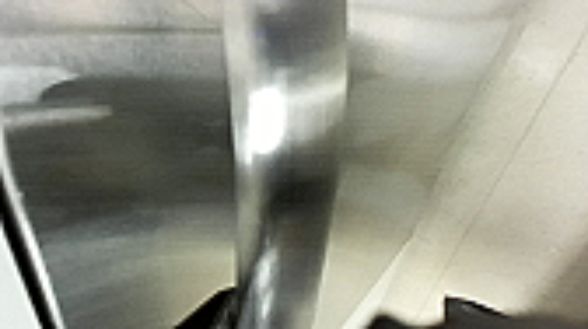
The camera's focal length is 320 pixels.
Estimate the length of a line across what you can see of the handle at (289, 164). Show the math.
Physical size ≈ 3.7 cm
Edge pixels: (236, 164), (337, 164)
Size in the image = 337 − 236 = 101 px
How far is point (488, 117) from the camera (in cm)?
69.9
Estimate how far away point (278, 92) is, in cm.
9.4
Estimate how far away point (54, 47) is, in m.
0.093
